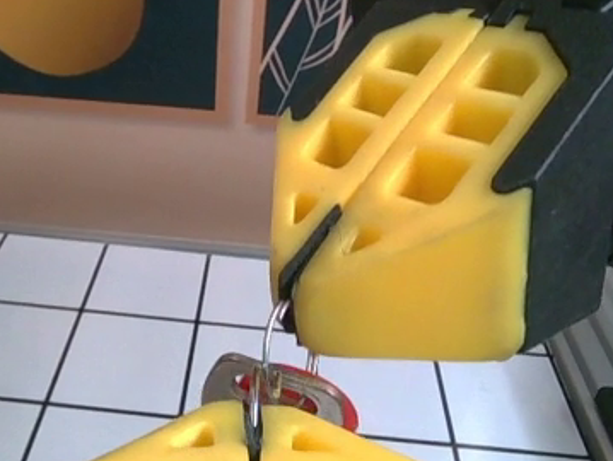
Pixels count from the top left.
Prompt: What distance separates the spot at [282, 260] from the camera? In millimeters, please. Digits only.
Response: 112

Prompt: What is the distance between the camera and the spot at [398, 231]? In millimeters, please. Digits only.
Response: 107

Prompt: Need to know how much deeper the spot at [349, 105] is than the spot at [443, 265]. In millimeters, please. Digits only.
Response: 22

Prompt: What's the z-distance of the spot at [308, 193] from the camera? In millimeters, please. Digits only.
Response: 118

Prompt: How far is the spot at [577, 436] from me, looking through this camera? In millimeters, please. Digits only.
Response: 534

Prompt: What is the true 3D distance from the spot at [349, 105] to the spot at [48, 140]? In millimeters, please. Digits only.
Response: 609

